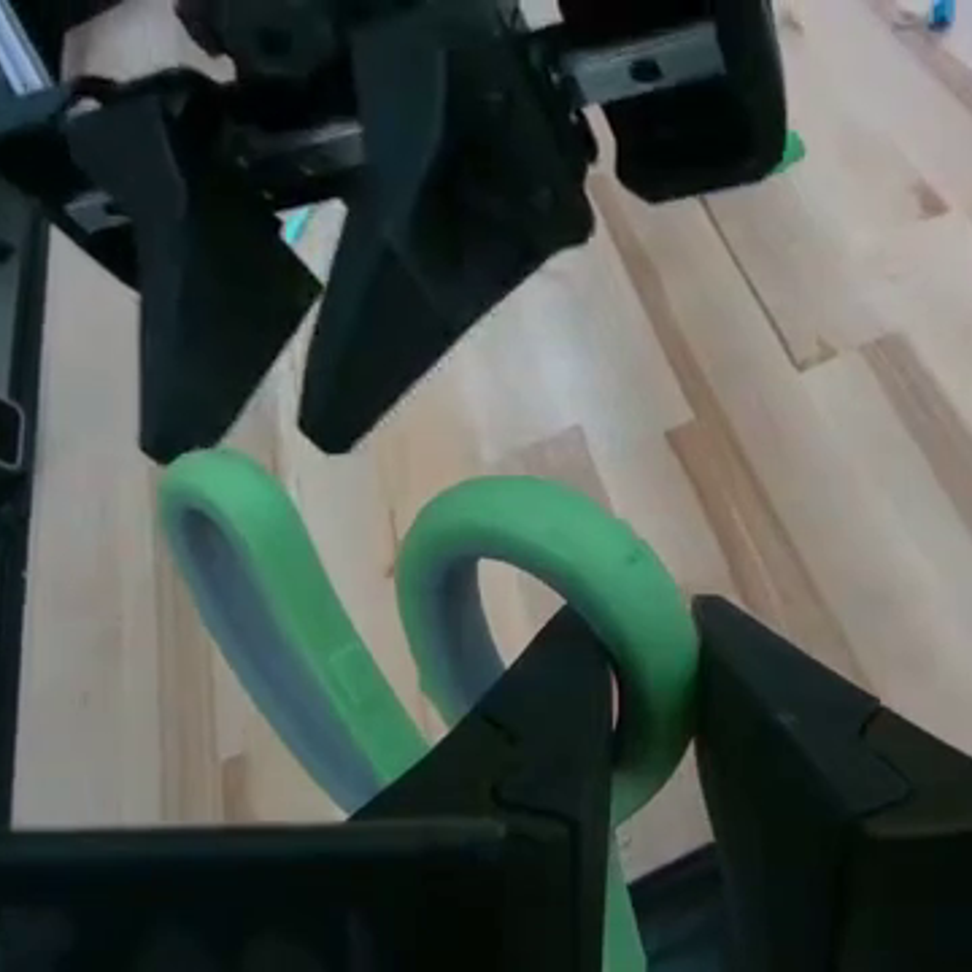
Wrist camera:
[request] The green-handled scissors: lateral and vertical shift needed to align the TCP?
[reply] left 1.8 centimetres / up 1.9 centimetres
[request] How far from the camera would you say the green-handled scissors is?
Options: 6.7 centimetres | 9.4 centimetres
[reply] 9.4 centimetres
